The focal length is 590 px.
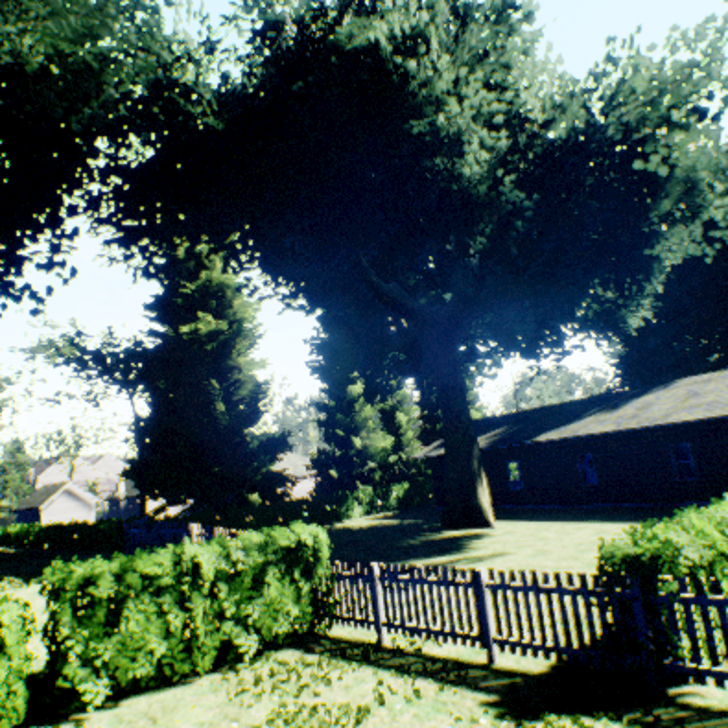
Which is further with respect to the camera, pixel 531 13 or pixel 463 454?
pixel 463 454

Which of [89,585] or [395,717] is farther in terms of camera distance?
[89,585]

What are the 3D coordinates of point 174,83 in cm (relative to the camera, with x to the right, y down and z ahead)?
(-722, -1074, 2261)

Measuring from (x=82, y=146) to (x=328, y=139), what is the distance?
906 centimetres

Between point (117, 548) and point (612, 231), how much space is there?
3342 centimetres

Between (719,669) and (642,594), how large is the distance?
1.09 m

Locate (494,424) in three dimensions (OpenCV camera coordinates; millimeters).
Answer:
(8678, 3971, 38595)

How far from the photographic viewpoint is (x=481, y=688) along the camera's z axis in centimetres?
819

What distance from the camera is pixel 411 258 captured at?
102ft

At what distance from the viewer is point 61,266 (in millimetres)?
27201

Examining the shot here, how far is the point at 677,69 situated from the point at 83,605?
21127 millimetres

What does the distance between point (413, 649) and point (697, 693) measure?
4.57 meters

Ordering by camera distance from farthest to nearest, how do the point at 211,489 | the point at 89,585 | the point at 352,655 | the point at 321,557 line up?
the point at 211,489
the point at 321,557
the point at 352,655
the point at 89,585

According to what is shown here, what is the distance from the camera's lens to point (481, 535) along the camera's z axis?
78.6 feet

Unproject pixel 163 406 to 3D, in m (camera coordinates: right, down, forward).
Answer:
(-15.06, 3.16, 45.13)

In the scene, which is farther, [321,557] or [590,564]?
[590,564]

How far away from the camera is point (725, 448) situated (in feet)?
77.3

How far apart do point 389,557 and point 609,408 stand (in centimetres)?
1583

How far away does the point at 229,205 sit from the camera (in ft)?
76.4

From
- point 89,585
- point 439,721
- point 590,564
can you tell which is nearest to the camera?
point 439,721

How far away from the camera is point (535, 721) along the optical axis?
6985mm

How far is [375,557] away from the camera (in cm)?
2159

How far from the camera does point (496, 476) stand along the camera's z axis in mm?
34581
